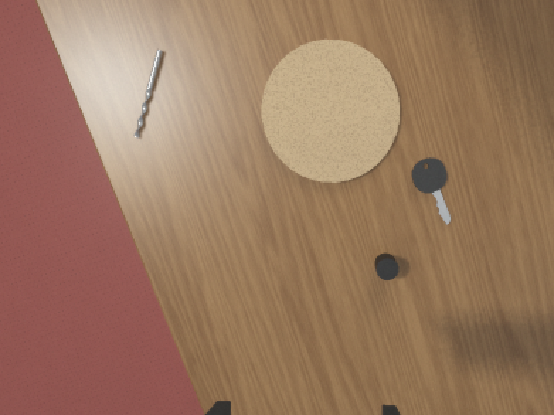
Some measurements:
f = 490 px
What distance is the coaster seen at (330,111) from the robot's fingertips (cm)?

22.0cm

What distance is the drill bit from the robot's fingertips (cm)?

25.6cm

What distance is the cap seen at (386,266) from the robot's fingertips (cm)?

18.0cm

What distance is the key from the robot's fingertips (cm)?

21.5cm

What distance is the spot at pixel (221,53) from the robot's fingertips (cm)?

25.4cm

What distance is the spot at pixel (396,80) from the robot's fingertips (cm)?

24.0cm

